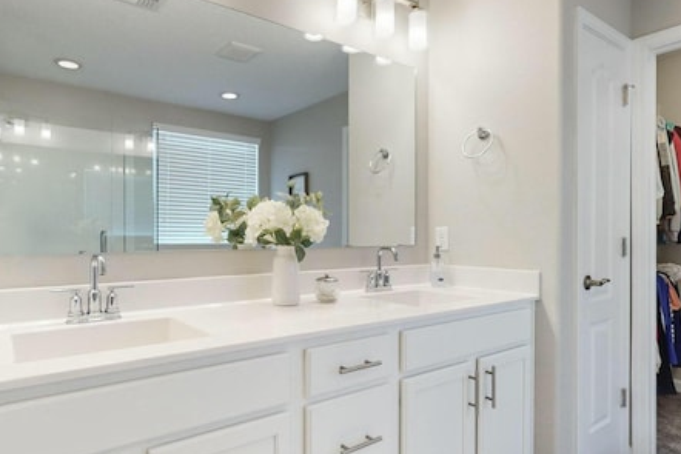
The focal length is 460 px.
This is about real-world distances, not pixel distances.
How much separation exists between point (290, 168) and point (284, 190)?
10 centimetres

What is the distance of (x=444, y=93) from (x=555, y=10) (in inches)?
23.2

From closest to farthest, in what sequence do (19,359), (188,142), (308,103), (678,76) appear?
(19,359), (188,142), (308,103), (678,76)

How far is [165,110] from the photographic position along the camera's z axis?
1.63 m

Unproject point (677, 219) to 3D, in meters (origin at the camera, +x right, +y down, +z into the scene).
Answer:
(2.10, -0.05, 2.98)

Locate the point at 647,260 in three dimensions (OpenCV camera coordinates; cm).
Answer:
(149, 17, 231)

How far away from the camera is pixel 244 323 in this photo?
1.33 m

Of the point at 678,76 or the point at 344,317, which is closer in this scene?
the point at 344,317

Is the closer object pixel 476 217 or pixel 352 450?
pixel 352 450

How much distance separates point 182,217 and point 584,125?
173 cm

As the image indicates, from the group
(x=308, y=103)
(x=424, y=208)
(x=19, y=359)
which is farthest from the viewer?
(x=424, y=208)

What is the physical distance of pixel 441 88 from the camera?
237 cm

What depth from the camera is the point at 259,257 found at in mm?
1834

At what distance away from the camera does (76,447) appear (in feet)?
2.86

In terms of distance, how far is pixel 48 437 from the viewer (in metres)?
0.84

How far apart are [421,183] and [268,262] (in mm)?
958

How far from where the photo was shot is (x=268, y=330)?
1238mm

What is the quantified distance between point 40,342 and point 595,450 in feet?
7.45

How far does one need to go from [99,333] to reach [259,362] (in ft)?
1.71

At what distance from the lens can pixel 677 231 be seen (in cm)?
301

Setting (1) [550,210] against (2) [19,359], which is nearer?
(2) [19,359]

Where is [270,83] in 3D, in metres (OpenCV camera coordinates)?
(-0.29, -0.58, 1.88)

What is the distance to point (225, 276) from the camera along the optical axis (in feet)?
5.67
